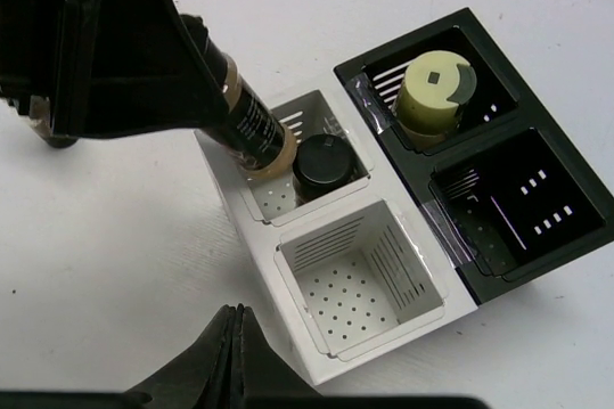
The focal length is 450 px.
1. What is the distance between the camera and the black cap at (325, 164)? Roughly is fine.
~29 centimeters
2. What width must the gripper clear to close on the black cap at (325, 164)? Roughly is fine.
~4 centimeters
